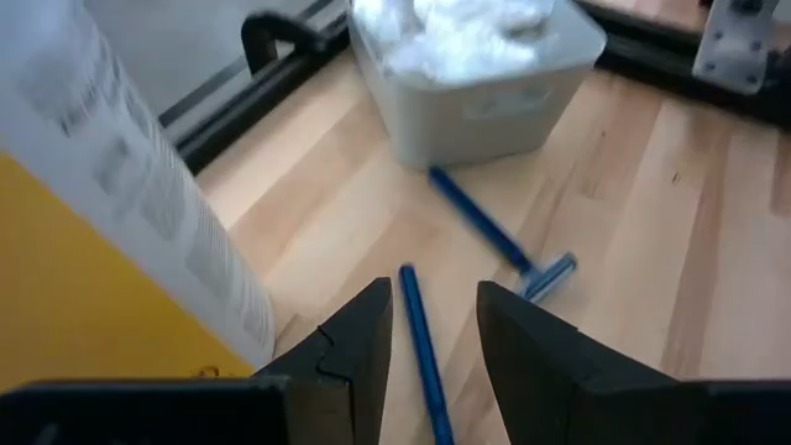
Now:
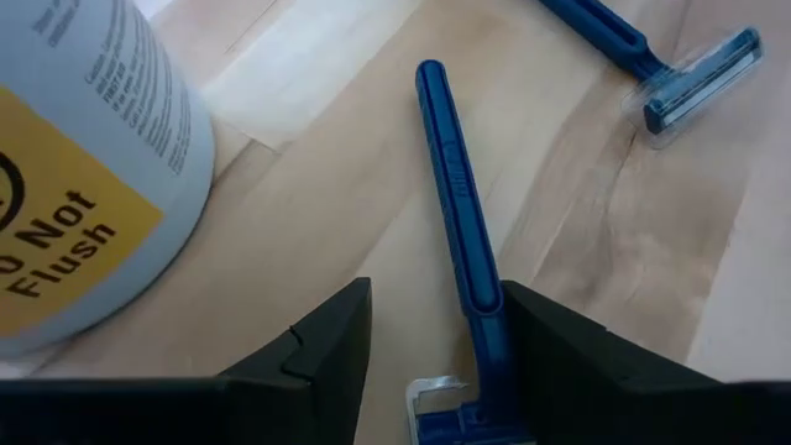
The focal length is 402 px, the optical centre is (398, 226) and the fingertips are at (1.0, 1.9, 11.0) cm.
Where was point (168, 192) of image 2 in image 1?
[256, 355]
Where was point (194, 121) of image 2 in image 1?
[264, 306]
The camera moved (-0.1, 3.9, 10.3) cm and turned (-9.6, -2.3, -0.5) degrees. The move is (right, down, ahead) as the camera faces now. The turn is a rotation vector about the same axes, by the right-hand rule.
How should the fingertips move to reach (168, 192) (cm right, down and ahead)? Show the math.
In image 1: (256, 355)
Lens distortion: small
With the camera's turn undone = (256, 355) rotated by (9.6, 2.3, 0.5) degrees = (278, 282)
Shift in x = 278 − 168 = 110 px
Pixels from centre = 278 − 398 = -120 px
Depth = (focal length × move right − pixels from centre × move ahead) / shift = (402 × (-0.1) − (-120) × 10.3) / 110 = (-40.2 − (-1236)) / 110 = 1195.8 / 110 = 10.9 cm
Right of the camera = (x − centre x) × depth / focal length = (168 − 398) × 10.9 / 402 = -6.2 cm
Down from the camera = (y − centre y) × depth / focal length = (192 − 226) × 10.9 / 402 = -0.9 cm
Offset = (right, down, depth) − fingertips = (-6.2, -0.9, 10.9) − (1.0, 1.9, 11.0) = (-7.2, -2.8, -0.1) cm
Would closing now pinch that exact spot? no
